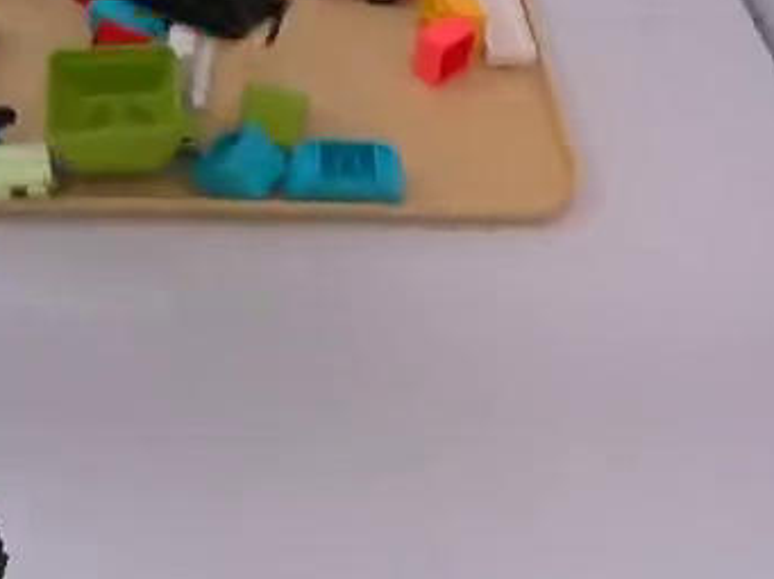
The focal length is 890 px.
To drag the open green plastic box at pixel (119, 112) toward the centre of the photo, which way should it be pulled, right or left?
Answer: right
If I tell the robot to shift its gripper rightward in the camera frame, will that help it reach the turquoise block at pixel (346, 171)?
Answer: no
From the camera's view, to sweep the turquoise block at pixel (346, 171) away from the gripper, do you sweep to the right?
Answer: no
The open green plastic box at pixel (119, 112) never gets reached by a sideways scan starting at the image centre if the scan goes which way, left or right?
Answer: right
